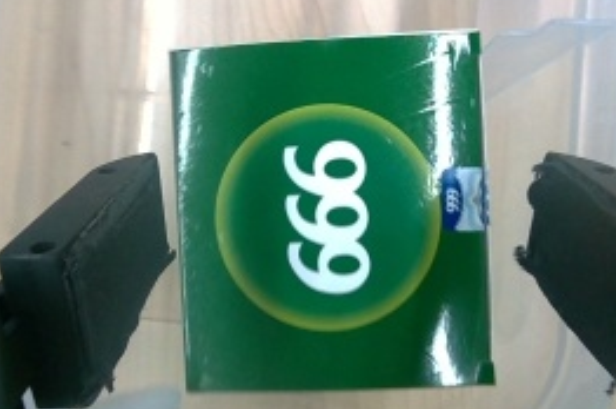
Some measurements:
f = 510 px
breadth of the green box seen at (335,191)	7.8 cm
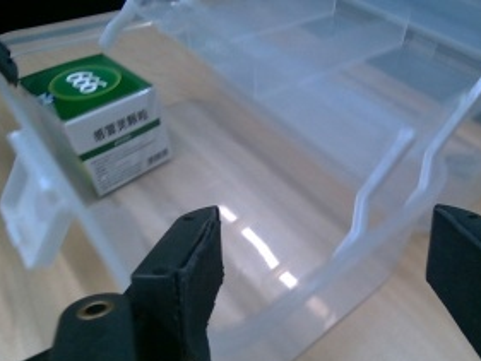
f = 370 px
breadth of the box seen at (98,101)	7.6 cm
